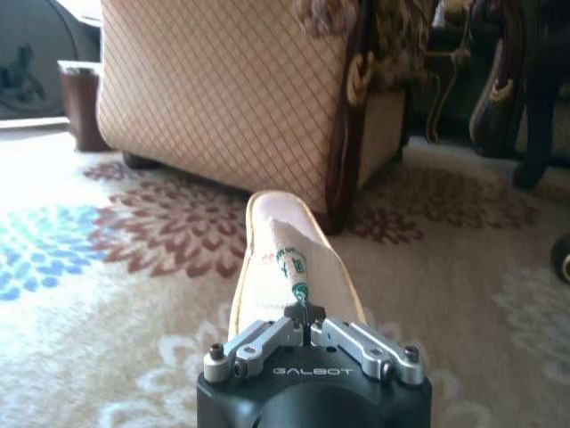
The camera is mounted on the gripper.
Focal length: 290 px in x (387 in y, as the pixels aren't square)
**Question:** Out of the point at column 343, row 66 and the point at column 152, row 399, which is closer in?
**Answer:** the point at column 152, row 399

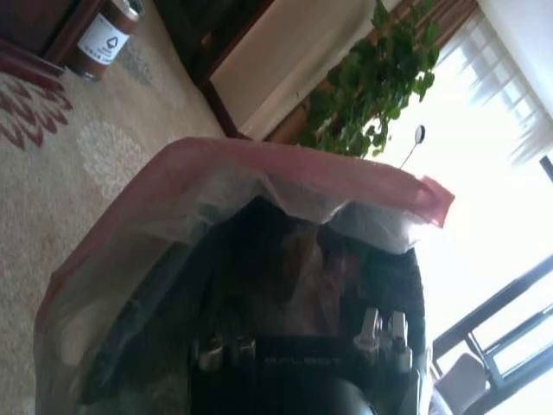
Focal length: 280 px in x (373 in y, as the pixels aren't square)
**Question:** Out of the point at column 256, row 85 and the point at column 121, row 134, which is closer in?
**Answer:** the point at column 121, row 134

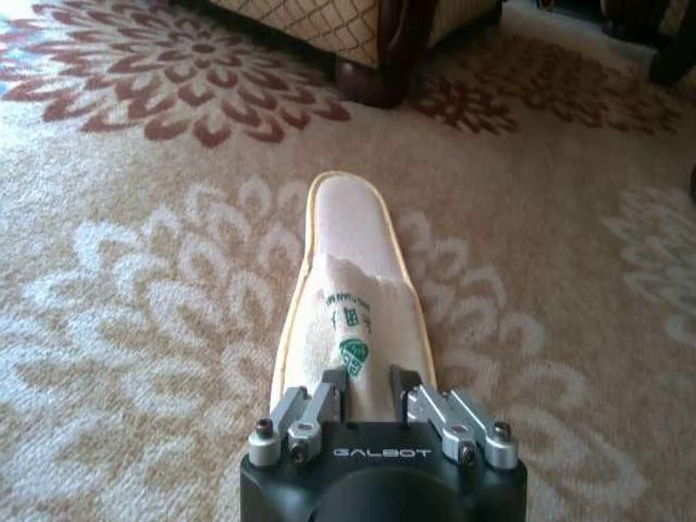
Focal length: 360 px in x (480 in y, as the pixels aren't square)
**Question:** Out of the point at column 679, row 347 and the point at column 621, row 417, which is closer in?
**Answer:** the point at column 621, row 417

